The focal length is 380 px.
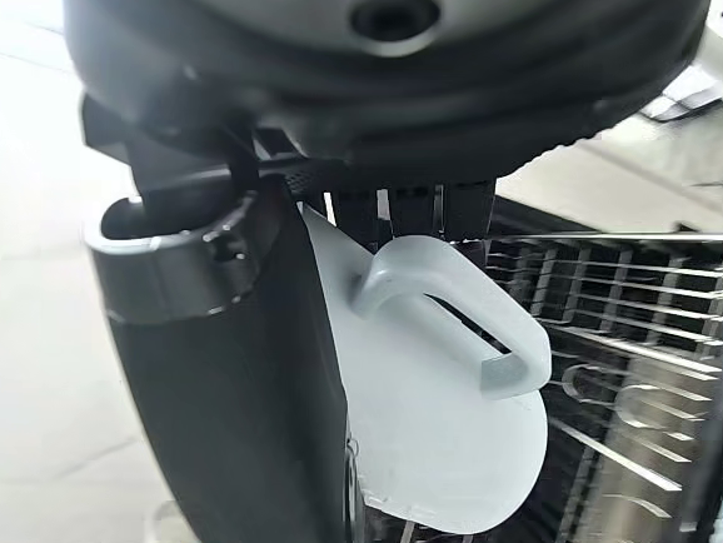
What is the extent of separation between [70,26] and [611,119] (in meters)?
0.071

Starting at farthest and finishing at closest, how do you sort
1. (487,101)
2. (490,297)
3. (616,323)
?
(616,323), (490,297), (487,101)

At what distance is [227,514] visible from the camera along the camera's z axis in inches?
2.47

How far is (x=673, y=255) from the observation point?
0.368 m

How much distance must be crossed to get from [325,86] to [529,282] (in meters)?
0.485

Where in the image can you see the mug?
(448,405)

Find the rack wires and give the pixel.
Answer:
[637,357]

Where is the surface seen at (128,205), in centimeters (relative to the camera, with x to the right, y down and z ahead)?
(-3.6, -1.0, 5.8)

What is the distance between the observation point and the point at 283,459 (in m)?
0.063

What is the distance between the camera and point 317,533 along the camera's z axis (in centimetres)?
6.9

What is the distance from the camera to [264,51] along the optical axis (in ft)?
0.148

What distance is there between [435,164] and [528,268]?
0.459 meters

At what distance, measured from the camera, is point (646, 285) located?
38.8 centimetres

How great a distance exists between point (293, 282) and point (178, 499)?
0.138 ft

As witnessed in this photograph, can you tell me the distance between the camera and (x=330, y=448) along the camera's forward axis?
0.071 meters

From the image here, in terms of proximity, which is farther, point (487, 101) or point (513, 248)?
point (513, 248)

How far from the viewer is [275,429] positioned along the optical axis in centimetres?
6.1

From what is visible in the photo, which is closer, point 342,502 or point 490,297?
point 342,502

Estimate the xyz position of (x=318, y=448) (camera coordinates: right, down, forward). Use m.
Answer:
(-0.008, 0.033, 0.068)
